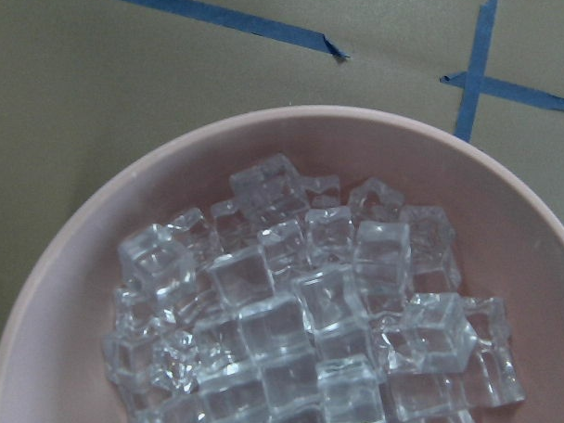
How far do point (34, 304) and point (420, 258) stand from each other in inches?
6.10

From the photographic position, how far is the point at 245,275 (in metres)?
0.18

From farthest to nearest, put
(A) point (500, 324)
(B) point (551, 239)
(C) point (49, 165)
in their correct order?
(C) point (49, 165)
(A) point (500, 324)
(B) point (551, 239)

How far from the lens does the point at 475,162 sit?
166 mm

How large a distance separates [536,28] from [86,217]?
0.27m

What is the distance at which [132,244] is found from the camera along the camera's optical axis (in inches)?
6.97

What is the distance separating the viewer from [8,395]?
0.14 metres

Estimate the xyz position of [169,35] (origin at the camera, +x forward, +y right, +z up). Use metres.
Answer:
(0.235, -0.062, 0.097)

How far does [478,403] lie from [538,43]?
0.20 meters

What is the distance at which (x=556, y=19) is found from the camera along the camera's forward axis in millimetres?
255

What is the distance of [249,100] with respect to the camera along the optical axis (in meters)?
0.24

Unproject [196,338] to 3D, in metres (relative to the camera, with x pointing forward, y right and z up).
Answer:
(0.180, -0.036, -0.053)

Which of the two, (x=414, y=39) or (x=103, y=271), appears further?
(x=414, y=39)

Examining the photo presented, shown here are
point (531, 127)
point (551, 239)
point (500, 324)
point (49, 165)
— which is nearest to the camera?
point (551, 239)

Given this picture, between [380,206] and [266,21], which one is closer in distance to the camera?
[380,206]

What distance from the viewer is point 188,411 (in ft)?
0.59

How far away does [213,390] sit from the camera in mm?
174

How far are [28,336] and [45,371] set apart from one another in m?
0.02

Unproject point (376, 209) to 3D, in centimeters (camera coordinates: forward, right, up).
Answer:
(19.4, 4.3, 0.1)

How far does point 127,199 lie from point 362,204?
0.10 metres

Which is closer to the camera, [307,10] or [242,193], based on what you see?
[242,193]

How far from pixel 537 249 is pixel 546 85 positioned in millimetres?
131

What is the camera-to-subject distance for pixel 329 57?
0.24m
